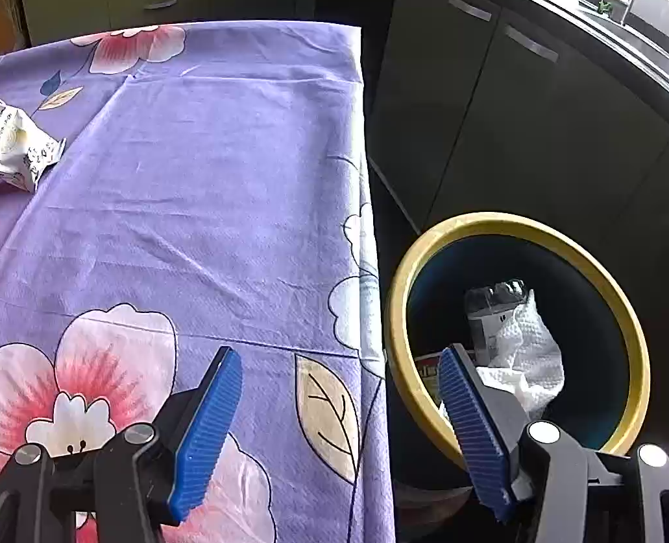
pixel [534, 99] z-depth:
595 mm
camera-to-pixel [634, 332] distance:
267 mm
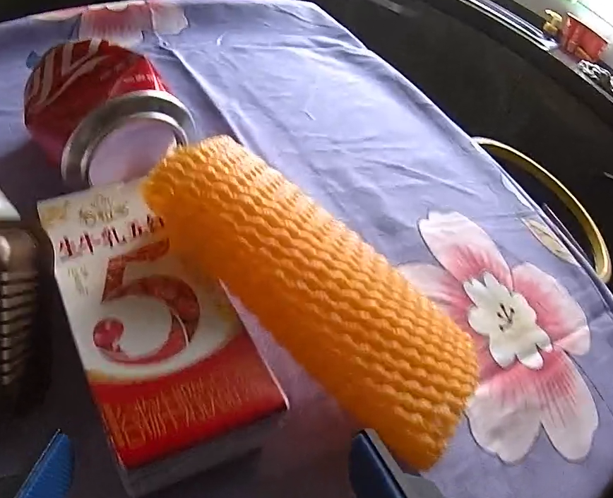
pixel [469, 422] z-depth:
176 mm
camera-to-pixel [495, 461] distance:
167 mm
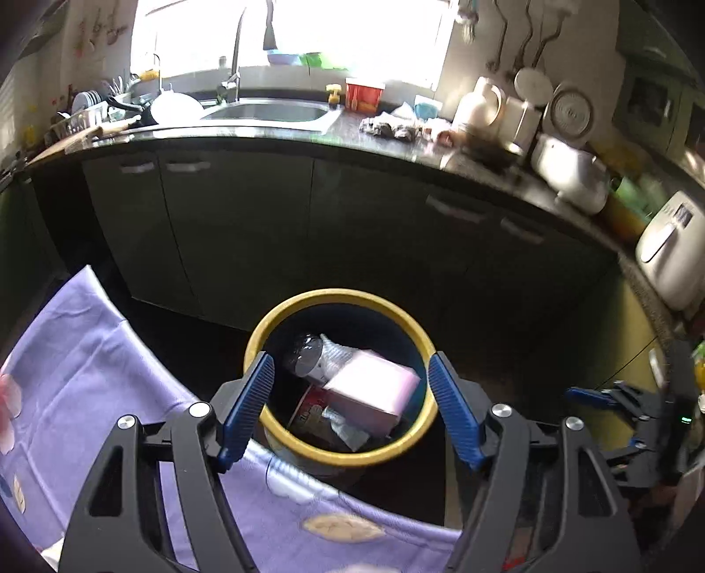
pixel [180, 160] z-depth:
488 mm
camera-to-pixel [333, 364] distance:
342 mm
